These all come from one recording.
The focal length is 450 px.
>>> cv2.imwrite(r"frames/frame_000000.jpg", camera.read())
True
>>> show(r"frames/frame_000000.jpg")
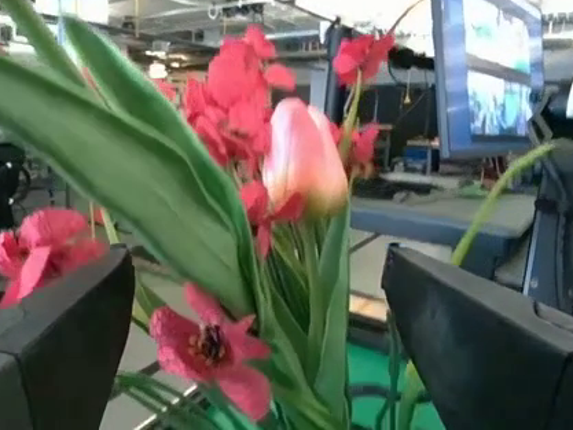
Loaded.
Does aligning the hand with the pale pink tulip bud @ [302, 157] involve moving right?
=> Yes
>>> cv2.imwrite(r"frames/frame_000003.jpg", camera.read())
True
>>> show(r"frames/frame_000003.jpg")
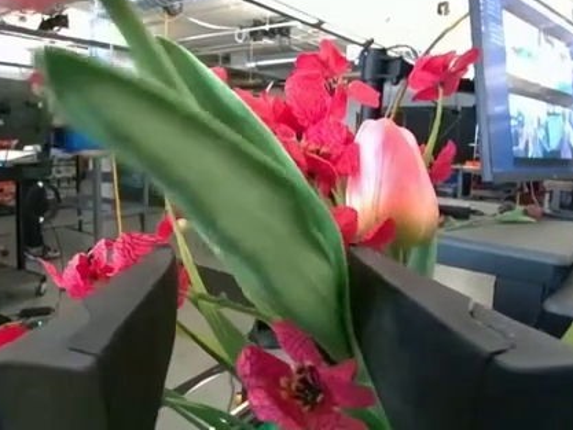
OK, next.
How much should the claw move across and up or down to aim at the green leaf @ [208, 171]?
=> Left 0.013 m, then up 0.027 m
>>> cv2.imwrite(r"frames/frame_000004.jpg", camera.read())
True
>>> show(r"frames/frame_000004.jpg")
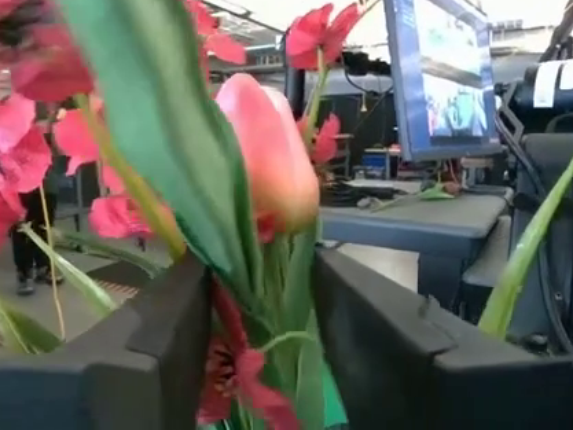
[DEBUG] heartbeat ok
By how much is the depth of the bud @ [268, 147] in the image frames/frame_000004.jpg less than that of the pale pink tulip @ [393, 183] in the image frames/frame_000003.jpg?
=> 0.034 m
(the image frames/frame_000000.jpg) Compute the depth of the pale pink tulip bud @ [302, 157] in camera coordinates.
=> Approximately 0.155 m
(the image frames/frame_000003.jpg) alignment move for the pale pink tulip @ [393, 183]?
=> Right 0.045 m, then up 0.007 m
